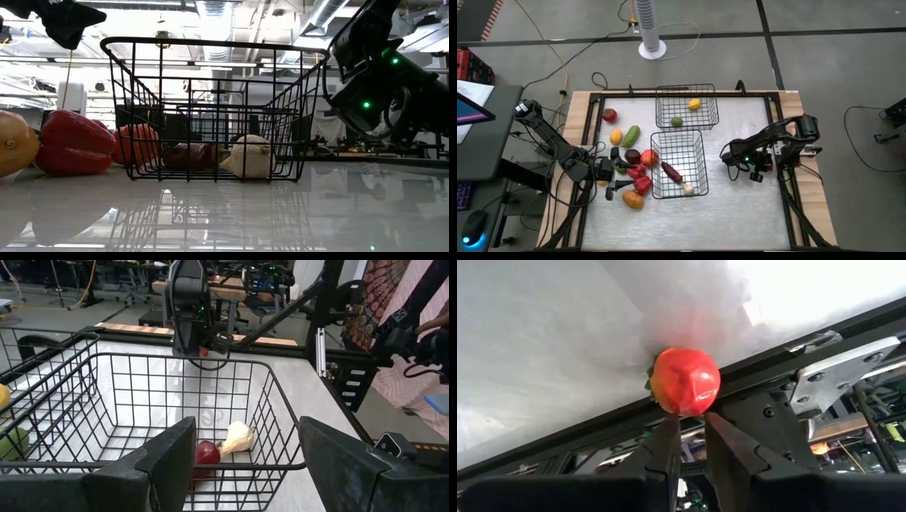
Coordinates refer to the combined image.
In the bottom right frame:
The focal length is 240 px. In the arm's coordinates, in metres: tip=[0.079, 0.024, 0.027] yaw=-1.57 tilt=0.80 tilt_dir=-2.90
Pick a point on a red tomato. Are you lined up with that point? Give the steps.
Red tomato: at (684, 382)
Spot straight below the gripper: (674, 354)
Offset right in the picture ≈ -0.001 m
Offset up in the picture ≈ 0.014 m (measured parallel to the ground, though from here the point appears below the landing spot)
Picture right, in the arm's axes = (cos(yaw), sin(yaw)) = (cos(-1.57), sin(-1.57)) = (0.001, -1.000)
Picture up, in the arm's axes = (-sin(yaw), cos(yaw)) = (1.000, 0.001)
Move = offset right * picture right + offset up * picture up = -0.001 * (0.001, -1.000) + 0.014 * (1.000, 0.001) = (0.014, 0.001) m
New position = tip + move = (0.079, 0.024) + (0.014, 0.001) = (0.093, 0.025) m
Length of the move = sqrt(0.014^2 + 0.001^2) = 0.014 m
Lined up (within 0.02 m)? 0.014 < 0.02, so yes
